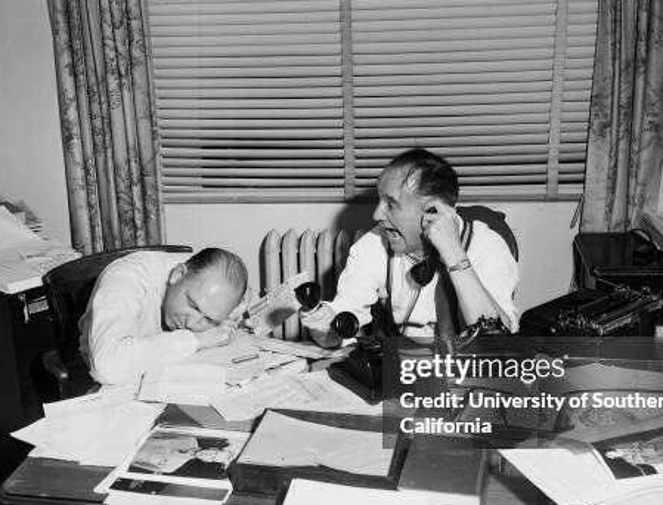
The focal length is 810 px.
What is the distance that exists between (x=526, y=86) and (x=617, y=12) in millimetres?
389

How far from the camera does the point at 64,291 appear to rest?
2422mm

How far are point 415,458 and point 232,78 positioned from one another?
2010 mm

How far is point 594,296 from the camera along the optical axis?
222 cm

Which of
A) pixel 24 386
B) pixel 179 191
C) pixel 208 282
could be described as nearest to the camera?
pixel 208 282

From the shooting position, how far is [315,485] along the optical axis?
58.4 inches

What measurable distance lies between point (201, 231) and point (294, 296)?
1.31 metres

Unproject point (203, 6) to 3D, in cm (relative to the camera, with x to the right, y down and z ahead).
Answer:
(-49, -93, 309)

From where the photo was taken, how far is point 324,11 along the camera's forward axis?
121 inches

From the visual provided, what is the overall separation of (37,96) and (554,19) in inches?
78.3

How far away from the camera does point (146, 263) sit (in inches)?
93.0

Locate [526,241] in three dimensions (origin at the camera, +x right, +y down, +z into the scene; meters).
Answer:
(0.76, -0.04, 3.22)

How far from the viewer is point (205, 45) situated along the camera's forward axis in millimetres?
3122

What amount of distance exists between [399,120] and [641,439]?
1.85 m

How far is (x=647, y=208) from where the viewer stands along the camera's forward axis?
9.99 feet

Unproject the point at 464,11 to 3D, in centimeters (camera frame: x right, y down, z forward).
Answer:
(48, -88, 301)

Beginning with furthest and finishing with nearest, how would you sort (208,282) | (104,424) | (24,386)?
(24,386) → (208,282) → (104,424)

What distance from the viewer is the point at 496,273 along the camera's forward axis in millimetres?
2416

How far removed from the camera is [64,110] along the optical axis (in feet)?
10.1

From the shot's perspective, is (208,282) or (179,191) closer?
(208,282)

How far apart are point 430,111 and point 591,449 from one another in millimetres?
1846

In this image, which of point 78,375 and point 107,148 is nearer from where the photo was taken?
point 78,375

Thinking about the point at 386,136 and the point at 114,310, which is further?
the point at 386,136
